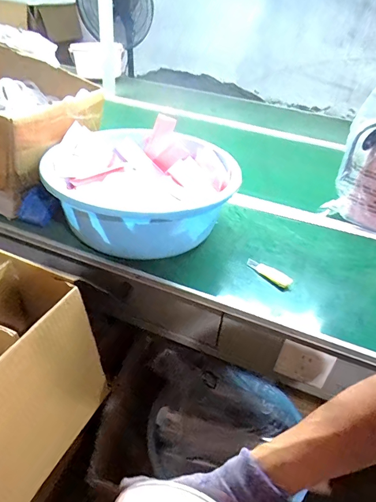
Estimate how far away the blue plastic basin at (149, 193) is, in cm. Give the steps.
Edge pixels: (39, 178), (241, 178)
Actual size ~ 39.2 cm
Size in pixels = 241 - 39 = 202 px
Focal length ~ 370 px
Distance = focal length * actual size / size in pixels = 370 * 39.2 / 202 = 71.8 cm
